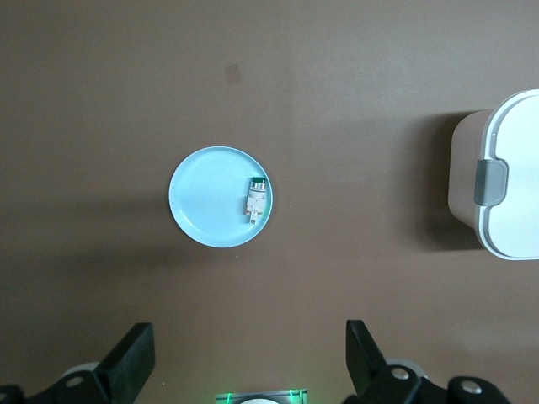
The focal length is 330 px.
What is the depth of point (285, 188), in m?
0.599
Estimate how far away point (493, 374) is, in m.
0.692
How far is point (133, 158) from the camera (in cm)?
58.3
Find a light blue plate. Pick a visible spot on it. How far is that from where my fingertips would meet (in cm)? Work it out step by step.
Where the fingertips would meet: pixel (251, 328), depth: about 16.4 cm
Light blue plate: pixel (210, 183), depth: about 59.1 cm
Forward = object depth - fingertip depth = 59.1 - 16.4 = 42.7 cm
Right of the fingertips: about -10.1 cm
Down from the fingertips: about -10.3 cm
Distance = sqrt(forward^2 + right^2 + down^2) = sqrt(42.7^2 + (-10.1)^2 + (-10.3)^2) = 45.1 cm
